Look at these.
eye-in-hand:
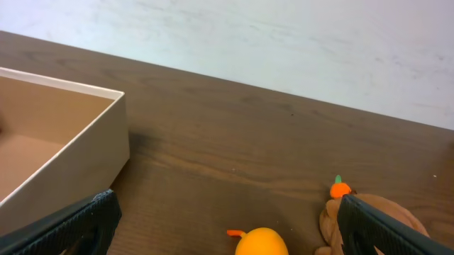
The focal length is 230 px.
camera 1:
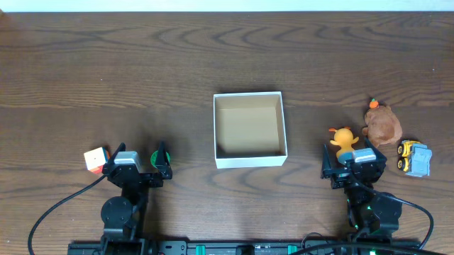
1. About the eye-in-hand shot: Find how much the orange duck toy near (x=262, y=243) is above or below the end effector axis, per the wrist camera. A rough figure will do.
108 mm down.
